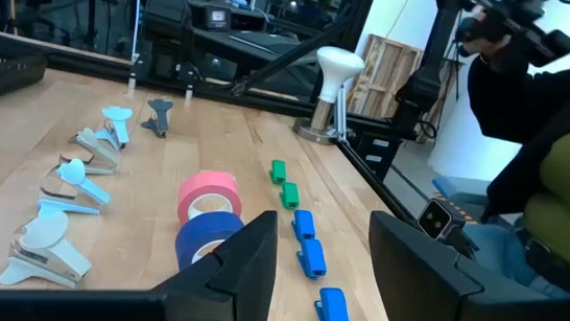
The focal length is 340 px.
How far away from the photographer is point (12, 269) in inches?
10.05

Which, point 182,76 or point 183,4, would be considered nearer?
point 183,4

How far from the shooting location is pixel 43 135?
42.7 cm

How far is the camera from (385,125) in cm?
93.3

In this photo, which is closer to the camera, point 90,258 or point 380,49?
point 90,258

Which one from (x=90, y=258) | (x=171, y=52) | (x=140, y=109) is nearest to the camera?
(x=90, y=258)

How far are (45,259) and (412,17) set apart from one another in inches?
148.43

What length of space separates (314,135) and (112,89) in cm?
39.7

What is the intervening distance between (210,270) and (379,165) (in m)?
0.959

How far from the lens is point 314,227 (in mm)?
430

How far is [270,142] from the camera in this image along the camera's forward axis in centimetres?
63.3

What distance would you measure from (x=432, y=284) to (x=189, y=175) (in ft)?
1.358

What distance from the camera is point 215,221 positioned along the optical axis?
0.842 ft

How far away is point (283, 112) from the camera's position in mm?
807

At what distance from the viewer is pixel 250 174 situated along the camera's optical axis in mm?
502

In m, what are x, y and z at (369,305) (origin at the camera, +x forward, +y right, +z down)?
(0.335, 0.085, 0.146)

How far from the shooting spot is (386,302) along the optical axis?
0.089 meters

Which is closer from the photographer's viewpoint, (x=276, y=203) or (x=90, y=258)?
(x=90, y=258)

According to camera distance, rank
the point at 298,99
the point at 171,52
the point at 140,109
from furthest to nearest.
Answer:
the point at 298,99 → the point at 171,52 → the point at 140,109

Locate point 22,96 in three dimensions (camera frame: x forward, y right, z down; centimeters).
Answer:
(50.3, -38.8, -9.4)

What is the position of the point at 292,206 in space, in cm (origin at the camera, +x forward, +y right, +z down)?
(44.8, 1.0, 6.1)

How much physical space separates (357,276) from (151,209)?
23.7 centimetres

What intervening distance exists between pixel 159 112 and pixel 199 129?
0.085 meters
